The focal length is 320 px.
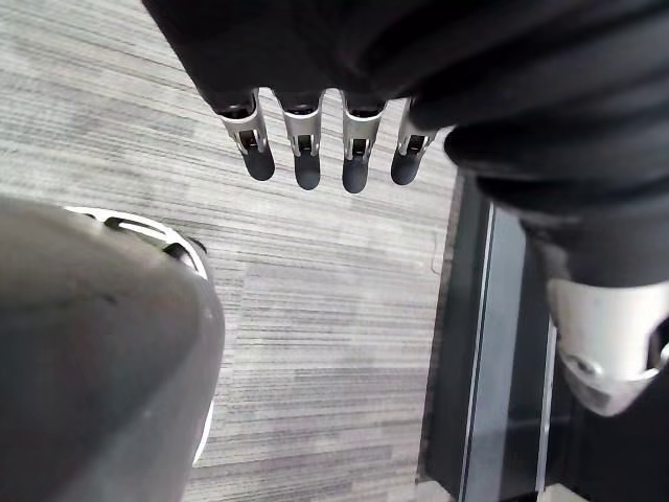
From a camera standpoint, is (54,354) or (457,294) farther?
(457,294)

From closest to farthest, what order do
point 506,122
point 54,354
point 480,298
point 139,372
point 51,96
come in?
1. point 506,122
2. point 54,354
3. point 139,372
4. point 51,96
5. point 480,298

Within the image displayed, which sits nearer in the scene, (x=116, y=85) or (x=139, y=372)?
(x=139, y=372)

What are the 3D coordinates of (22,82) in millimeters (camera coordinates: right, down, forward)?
(-465, -256, 448)

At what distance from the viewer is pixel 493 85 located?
5.8 centimetres

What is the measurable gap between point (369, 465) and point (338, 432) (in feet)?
0.37

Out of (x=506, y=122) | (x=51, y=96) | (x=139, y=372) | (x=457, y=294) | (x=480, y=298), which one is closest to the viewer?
(x=506, y=122)

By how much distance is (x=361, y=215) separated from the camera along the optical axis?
0.68 meters

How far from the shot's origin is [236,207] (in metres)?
0.58

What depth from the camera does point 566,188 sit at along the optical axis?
0.07 m

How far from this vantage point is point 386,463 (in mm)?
708

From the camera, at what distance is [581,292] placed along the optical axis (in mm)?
84

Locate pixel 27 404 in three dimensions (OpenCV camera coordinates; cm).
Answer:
(-11.1, 5.0, 10.9)

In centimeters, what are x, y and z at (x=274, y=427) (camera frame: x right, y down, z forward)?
(-13.6, 32.5, 61.7)

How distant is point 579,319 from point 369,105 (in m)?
0.09

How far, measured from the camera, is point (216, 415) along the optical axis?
578mm

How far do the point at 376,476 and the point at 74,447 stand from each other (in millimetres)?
735

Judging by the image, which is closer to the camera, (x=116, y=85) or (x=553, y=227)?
(x=553, y=227)

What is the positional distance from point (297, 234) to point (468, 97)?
0.58 metres

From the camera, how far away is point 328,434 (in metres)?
0.66

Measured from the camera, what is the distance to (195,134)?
54.3 centimetres

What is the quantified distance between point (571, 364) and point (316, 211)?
56.9 cm

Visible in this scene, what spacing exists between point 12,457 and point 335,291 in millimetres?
572
